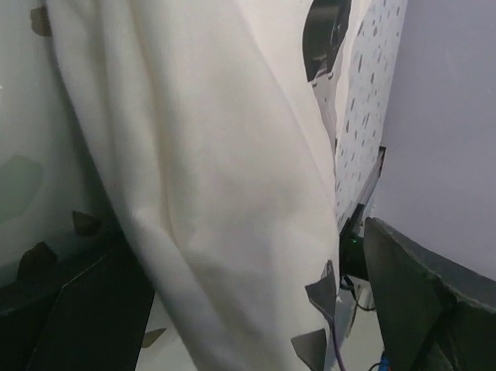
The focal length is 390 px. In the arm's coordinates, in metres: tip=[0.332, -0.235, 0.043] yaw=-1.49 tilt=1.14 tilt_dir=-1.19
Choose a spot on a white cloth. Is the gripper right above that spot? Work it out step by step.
White cloth: pixel (179, 13)
Spot straight below the gripper: (180, 196)
Error right in the image ≈ -0.023 m
Error up in the image ≈ 0.081 m
Image right, in the arm's axes = (cos(yaw), sin(yaw)) = (cos(-1.49), sin(-1.49)) = (0.081, -0.997)
Image up, in the arm's axes = (-sin(yaw), cos(yaw)) = (0.997, 0.081)
Move = error right × image right + error up × image up = -0.023 × (0.081, -0.997) + 0.081 × (0.997, 0.081) = (0.079, 0.029) m
Target = tip + move = (0.332, -0.235) + (0.079, 0.029) = (0.411, -0.206) m
Length of the move = √(0.079² + 0.029²) = 0.084 m
Lined up (within 0.02 m)? 0.084 ≥ 0.02, so no
